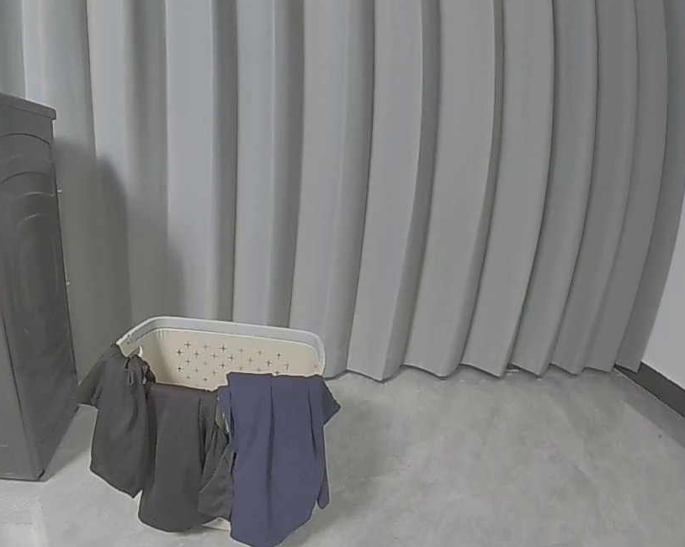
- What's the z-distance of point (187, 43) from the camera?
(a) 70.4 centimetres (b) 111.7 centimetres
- (b) 111.7 centimetres
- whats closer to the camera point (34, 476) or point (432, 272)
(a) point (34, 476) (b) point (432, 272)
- (a) point (34, 476)
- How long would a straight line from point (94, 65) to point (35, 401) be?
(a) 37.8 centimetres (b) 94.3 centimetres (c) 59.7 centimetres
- (b) 94.3 centimetres
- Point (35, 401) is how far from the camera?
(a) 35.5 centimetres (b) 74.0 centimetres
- (b) 74.0 centimetres
